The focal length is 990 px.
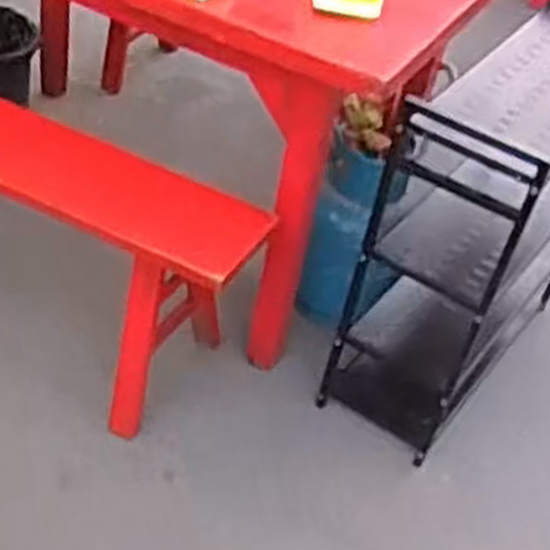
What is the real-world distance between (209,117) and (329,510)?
4.042 ft

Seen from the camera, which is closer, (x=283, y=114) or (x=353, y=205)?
(x=283, y=114)

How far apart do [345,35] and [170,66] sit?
3.512 ft

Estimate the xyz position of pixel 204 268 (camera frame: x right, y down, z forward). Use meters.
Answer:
(-0.108, -0.008, 1.506)

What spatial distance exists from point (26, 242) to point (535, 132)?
1006mm

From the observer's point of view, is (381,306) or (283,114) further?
(381,306)

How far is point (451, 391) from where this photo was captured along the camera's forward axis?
1685 mm

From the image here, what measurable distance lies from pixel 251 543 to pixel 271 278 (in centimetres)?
46.2

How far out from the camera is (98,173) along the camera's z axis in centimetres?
170.4

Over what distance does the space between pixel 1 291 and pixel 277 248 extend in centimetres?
59.2

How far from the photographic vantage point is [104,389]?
1773mm

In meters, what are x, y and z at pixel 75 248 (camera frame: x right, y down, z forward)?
(-0.403, -0.052, 1.984)

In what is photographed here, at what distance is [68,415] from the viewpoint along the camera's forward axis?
1735 mm

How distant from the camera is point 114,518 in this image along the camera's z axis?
62.91 inches

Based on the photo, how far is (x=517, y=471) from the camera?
178.3 cm

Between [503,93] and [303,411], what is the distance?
2.105 feet

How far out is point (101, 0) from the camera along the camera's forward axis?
1673 mm

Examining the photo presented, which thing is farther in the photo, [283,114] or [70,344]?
[70,344]

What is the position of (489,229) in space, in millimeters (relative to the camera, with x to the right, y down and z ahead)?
(346, -71, 1670)

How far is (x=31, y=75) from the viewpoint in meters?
2.419

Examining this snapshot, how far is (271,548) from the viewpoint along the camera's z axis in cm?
158.1
